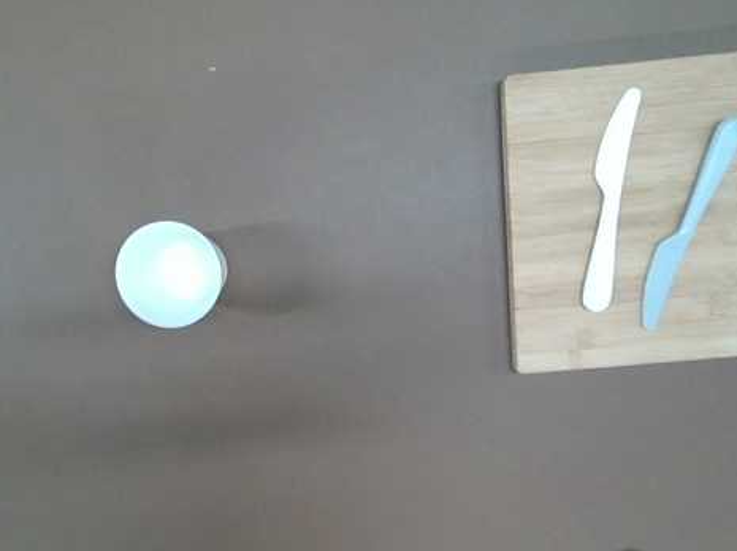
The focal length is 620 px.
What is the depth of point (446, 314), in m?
0.52
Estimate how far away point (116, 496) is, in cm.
56.3
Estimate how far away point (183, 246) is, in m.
0.45
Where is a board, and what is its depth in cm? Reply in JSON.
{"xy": [674, 208], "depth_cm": 49.4}
